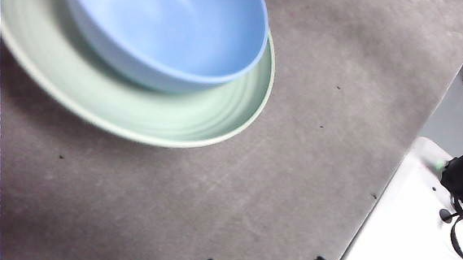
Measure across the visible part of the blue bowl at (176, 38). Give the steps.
Real span ≈ 14.3 cm
Edge pixels: (86, 38), (266, 38)
Span in pixels = 266 − 86 = 180 px
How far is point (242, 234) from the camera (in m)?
0.354
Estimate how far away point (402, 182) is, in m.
0.471
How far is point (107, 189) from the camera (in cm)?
32.2
